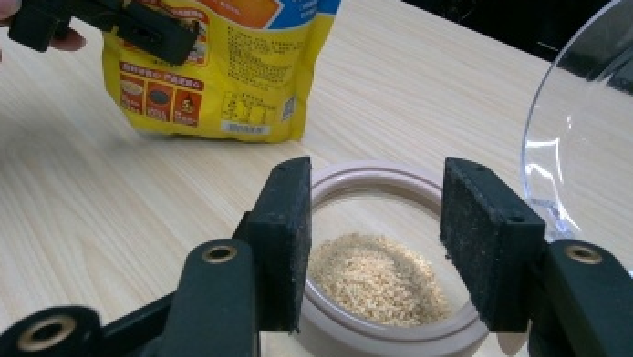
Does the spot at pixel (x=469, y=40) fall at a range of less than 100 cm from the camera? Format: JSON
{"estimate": true}
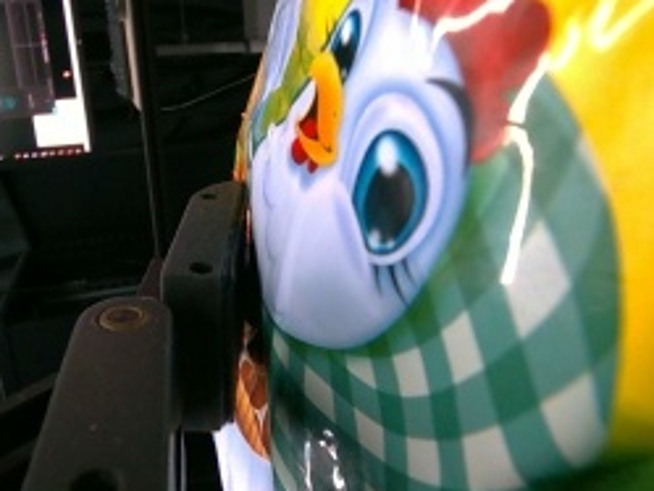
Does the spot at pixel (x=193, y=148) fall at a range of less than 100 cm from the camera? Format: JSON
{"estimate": false}
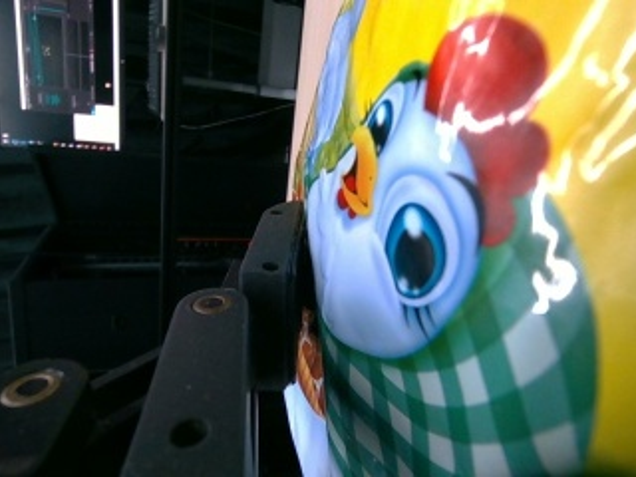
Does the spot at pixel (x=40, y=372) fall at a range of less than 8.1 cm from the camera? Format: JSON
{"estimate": true}
